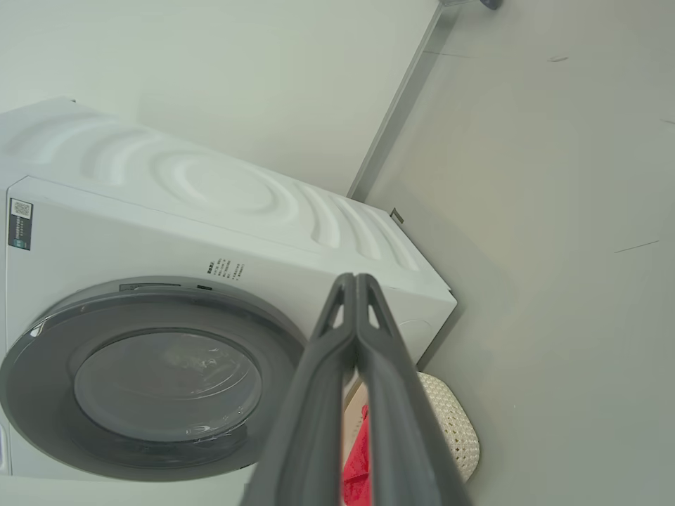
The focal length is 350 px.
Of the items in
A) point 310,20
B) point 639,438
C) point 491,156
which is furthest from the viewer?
point 310,20

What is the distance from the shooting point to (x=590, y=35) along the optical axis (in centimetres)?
57.7

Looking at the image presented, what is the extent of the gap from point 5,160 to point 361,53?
2.706 feet

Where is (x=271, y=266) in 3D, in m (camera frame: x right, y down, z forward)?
(-0.098, 0.021, 0.512)

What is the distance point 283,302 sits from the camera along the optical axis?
1.798 feet

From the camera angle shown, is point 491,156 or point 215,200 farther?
point 491,156

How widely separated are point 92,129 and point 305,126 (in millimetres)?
554

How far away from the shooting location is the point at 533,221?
580 mm

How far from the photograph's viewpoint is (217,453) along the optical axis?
2.216ft

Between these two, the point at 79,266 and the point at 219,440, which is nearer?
the point at 79,266

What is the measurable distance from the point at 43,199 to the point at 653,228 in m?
0.731

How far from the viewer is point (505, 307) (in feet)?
1.891

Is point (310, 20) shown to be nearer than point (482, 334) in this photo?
No

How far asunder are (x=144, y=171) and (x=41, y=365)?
0.315 metres

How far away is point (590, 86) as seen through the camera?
551 millimetres

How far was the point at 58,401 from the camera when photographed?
1.650 ft

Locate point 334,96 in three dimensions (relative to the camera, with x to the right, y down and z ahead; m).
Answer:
(-0.009, -0.437, 1.007)

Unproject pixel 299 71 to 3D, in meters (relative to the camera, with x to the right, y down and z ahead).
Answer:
(-0.102, -0.480, 0.957)

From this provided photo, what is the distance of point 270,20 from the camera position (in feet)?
2.911

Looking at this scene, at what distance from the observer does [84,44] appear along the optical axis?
0.840 meters

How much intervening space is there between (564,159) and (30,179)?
75.3 centimetres

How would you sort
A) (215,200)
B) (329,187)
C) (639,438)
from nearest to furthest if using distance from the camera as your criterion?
1. (639,438)
2. (215,200)
3. (329,187)

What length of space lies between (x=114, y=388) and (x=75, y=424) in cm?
7.7
